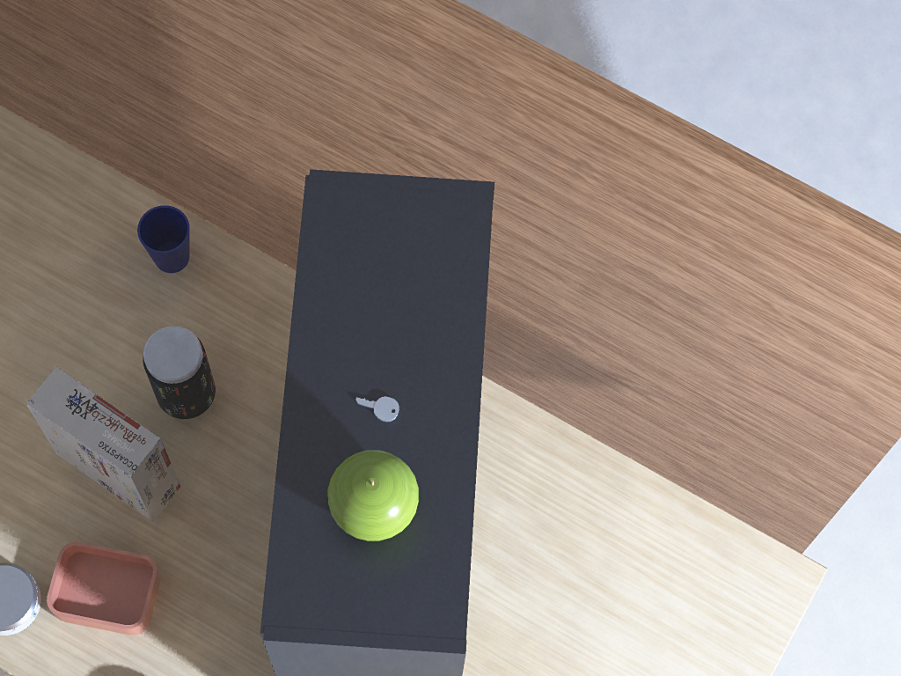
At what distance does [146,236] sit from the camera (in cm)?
242.9

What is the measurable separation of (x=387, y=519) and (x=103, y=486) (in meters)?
0.814

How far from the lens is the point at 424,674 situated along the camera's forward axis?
1.779 meters

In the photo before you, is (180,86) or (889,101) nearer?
(180,86)

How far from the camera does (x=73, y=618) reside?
2.274 metres

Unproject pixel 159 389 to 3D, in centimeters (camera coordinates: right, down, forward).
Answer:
(-35.8, 6.3, 230.3)

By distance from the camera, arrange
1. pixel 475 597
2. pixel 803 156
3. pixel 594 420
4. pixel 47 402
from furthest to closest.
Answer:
pixel 803 156 > pixel 594 420 > pixel 475 597 > pixel 47 402

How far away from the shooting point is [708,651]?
7.605ft

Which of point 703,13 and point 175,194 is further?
point 703,13

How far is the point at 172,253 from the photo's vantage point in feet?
7.858

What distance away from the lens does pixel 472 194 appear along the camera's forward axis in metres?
1.825

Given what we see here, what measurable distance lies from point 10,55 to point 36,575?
1.122 meters

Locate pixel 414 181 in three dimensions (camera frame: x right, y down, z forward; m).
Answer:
(-0.035, -0.153, 1.828)

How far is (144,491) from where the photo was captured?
2.246 m

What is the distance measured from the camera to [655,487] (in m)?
2.389

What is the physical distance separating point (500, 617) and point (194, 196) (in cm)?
119.6

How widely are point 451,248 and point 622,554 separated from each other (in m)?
0.694
